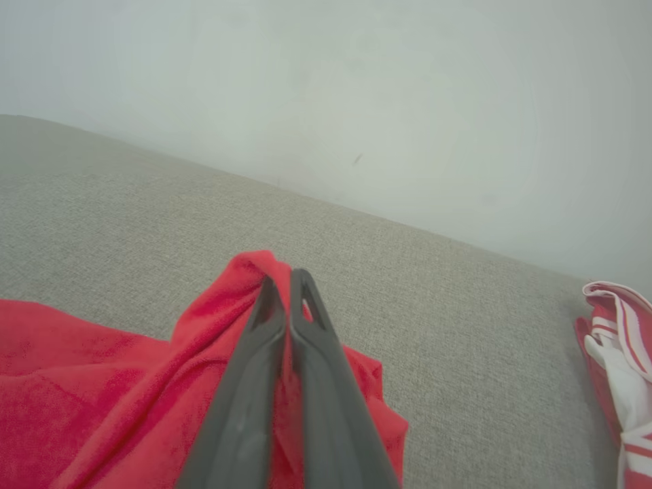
Distance from camera to point (552, 200): does it exceed 20 centimeters?
yes
In terms of distance to the camera, which is greater: point (577, 466) or point (542, 18)?
point (542, 18)
How far does point (202, 274) lie from the point of view of this shot?
about 24.0 centimeters
Compare the depth of point (473, 92) and point (20, 247); which is closer to the camera?
point (20, 247)
